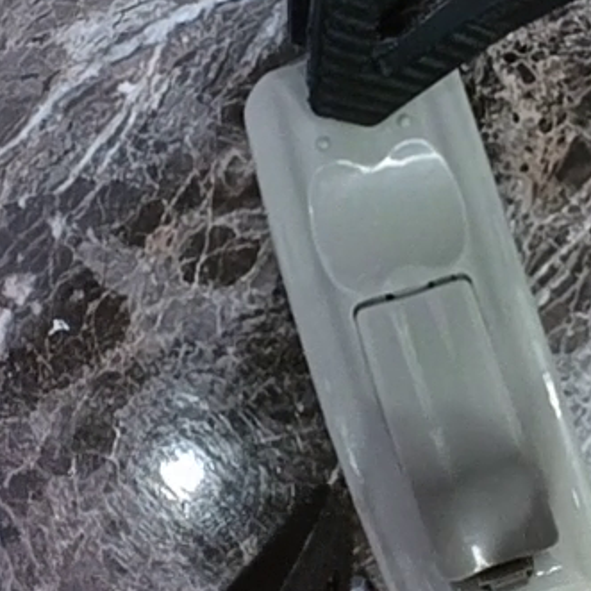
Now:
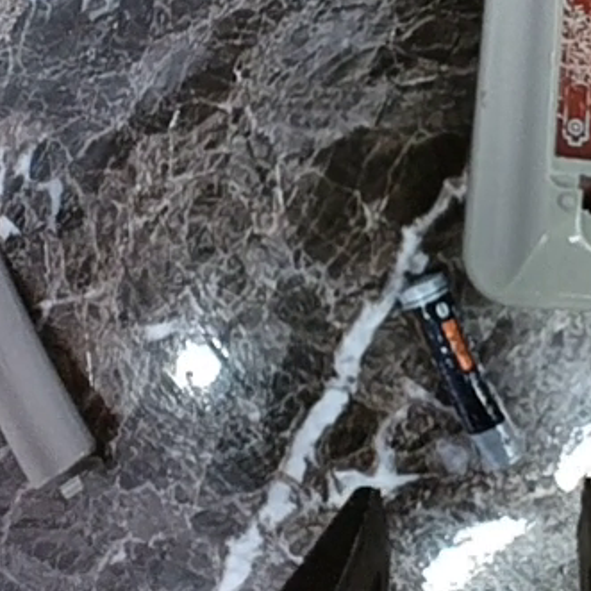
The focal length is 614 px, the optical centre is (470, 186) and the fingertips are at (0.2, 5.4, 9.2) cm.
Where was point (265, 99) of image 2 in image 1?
[143, 453]
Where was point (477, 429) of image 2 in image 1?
out of view
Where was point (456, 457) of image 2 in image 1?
out of view
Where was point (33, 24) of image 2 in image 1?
out of view
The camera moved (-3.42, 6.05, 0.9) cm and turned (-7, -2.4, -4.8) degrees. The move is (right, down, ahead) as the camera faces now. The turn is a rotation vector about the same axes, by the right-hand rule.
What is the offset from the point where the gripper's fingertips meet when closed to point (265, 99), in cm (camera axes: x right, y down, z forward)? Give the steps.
In image 1: (143, 453)
Lens distortion: too large to triangulate
Estimated depth: about 12.4 cm
Right of the camera: about -4.3 cm
Down from the camera: about -1.8 cm
Offset = (right, down, depth) - fingertips = (-4.3, -1.8, 12.4) - (0.2, 5.4, 9.2) = (-4.5, -7.2, 3.2) cm
Would the fingertips close on that exact spot? no
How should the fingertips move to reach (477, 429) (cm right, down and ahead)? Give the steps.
In image 1: out of view, so can't triangulate
Estimated depth: about 11.5 cm
Right of the camera: about 0.1 cm
Down from the camera: about 4.8 cm
Offset = (right, down, depth) - fingertips = (0.1, 4.8, 11.5) - (0.2, 5.4, 9.2) = (-0.1, -0.6, 2.3) cm
Would the fingertips close on that exact spot? no
